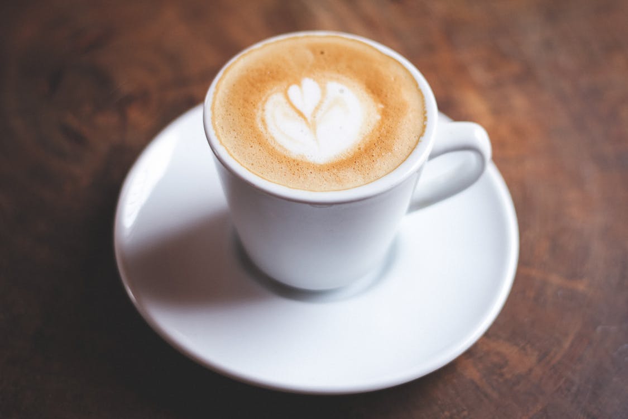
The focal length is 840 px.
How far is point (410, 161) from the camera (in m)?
0.28
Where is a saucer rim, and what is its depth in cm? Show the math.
Position in the image: (332, 390)
Edge pixels: (122, 283), (502, 302)
Apparent size = sqrt((502 - 122)^2 + (302 - 283)^2) = 380 px
Physical size: about 13.5 cm
Depth = focal length * physical size / apparent size = 840 * 13.5 / 380 = 29.8 cm
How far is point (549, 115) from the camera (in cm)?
39.3
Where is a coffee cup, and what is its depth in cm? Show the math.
Position in the image: (329, 154)
Edge pixels: (206, 134), (480, 174)
Apparent size = sqrt((480 - 206)^2 + (174 - 134)^2) = 277 px
Physical size: about 9.9 cm
Depth = focal length * physical size / apparent size = 840 * 9.9 / 277 = 30.0 cm
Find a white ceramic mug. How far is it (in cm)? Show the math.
Position in the image: (341, 215)
Edge pixels: (240, 240), (489, 144)
Apparent size = sqrt((489 - 240)^2 + (240 - 144)^2) = 267 px
Physical size: about 9.4 cm
Depth = focal length * physical size / apparent size = 840 * 9.4 / 267 = 29.6 cm
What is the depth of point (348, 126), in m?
0.30
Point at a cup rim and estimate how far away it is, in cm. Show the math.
Position in the image: (329, 195)
Edge pixels: (210, 144), (435, 131)
Apparent size = sqrt((435 - 210)^2 + (144 - 131)^2) = 225 px
Physical size: about 7.5 cm
Depth = focal length * physical size / apparent size = 840 * 7.5 / 225 = 28.0 cm
